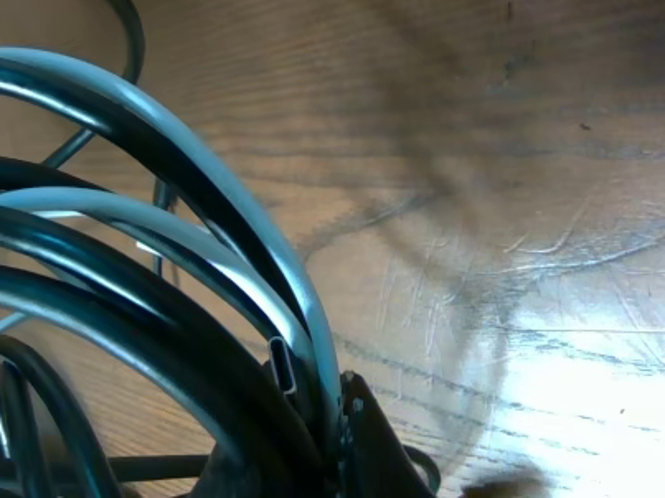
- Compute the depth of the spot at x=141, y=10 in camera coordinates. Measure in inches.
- 10.7 inches
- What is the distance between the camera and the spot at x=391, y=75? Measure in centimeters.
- 20.1 centimeters
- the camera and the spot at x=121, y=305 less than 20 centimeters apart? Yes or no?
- Yes
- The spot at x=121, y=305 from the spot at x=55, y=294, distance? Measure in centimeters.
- 1.0 centimeters
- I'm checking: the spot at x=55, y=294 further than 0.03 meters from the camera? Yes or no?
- Yes
